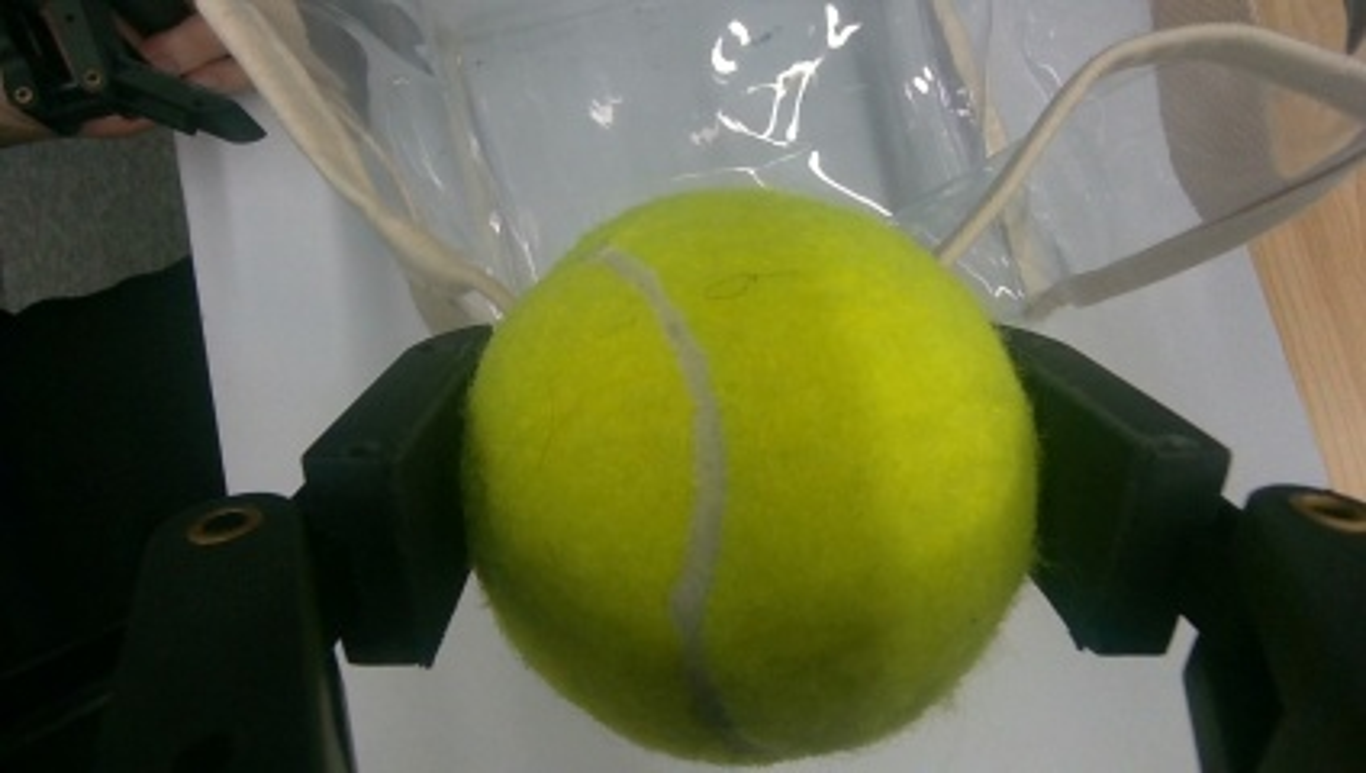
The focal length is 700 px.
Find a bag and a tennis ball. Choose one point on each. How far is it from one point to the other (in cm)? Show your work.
Bag: pixel (1084, 140), depth ≈ 33.3 cm
Tennis ball: pixel (745, 475), depth ≈ 6.7 cm
Difference in the image plane ≈ 22.5 cm
Depth difference = 33.3 - 6.7 = 26.6 cm
Total distance = √(difference in the image plane² + depth difference²) = √(22.5² + 26.6²) = 34.8 cm
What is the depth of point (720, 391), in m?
0.069
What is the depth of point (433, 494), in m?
0.079
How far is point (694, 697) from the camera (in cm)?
6.9
